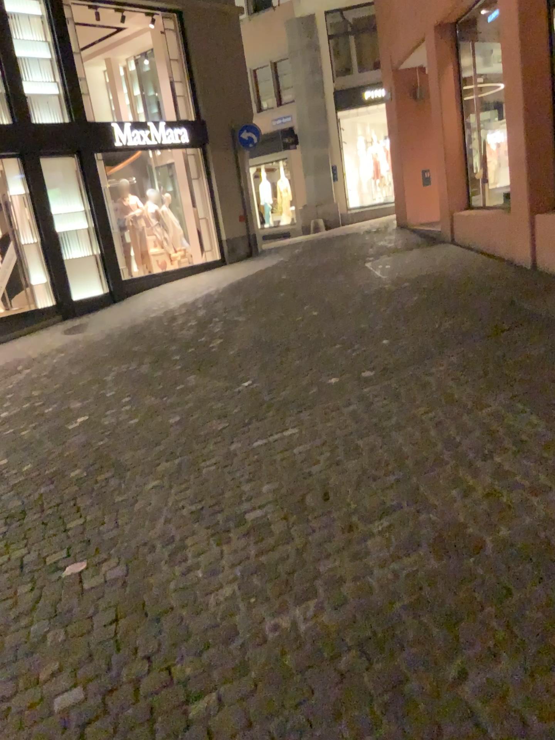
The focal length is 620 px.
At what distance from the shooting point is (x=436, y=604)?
2033mm

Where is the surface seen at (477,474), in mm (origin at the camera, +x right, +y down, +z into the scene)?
(911, 509, 2797)

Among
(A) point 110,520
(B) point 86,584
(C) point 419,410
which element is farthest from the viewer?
(C) point 419,410

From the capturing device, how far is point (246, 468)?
11.5 feet

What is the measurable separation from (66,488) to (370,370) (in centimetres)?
225

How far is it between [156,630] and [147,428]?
252 cm

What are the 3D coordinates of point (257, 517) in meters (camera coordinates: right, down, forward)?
(-0.09, 0.73, 2.91)

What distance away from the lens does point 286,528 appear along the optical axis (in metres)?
2.73

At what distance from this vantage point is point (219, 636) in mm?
2131

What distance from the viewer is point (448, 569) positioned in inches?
86.3

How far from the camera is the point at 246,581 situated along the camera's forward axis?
2.42m

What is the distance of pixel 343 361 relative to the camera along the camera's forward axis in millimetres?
4902

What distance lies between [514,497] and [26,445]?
153 inches

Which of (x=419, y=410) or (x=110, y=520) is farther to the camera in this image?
(x=419, y=410)

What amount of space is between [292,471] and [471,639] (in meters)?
1.57

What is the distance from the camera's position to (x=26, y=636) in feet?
7.89

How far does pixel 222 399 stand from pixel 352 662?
3.12m

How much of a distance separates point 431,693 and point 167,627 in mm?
996

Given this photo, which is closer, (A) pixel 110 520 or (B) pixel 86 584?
(B) pixel 86 584

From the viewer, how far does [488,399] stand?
3.57 metres

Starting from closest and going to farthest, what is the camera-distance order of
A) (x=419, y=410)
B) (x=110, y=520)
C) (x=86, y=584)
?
(x=86, y=584) → (x=110, y=520) → (x=419, y=410)

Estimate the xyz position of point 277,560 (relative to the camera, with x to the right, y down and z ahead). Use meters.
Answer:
(0.01, 0.81, 2.50)
